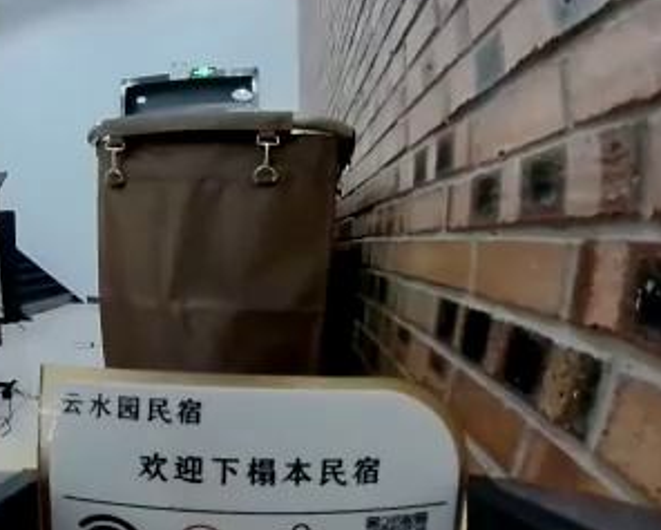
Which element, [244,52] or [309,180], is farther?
[244,52]

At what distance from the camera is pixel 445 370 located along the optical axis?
1.122 feet

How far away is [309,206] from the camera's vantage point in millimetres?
459

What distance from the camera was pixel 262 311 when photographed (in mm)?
445

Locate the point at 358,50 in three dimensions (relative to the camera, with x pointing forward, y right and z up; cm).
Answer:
(80.4, 8.6, 53.3)

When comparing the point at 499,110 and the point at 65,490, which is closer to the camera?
the point at 65,490

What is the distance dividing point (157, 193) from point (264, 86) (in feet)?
13.047

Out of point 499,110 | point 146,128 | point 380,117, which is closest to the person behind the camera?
point 499,110

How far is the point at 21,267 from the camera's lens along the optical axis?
293.2 cm

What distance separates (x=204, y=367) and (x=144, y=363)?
0.099 m

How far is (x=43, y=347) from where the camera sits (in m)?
1.978

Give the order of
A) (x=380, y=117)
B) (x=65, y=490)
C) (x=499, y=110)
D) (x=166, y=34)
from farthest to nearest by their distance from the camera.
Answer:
1. (x=166, y=34)
2. (x=380, y=117)
3. (x=499, y=110)
4. (x=65, y=490)

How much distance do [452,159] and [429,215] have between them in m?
0.078

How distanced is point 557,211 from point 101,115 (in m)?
4.844

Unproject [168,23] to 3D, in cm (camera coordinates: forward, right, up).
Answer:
(355.6, -184.9, 312.9)

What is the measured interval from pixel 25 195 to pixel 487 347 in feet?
17.495

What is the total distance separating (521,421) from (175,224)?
0.443 meters

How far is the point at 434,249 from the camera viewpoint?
40.0cm

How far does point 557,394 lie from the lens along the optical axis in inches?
7.49

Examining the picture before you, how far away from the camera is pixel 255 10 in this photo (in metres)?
3.697

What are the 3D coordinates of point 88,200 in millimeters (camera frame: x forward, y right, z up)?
(3590, -3001, 928)

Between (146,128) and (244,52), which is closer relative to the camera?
(146,128)

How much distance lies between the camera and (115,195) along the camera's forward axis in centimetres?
42.8
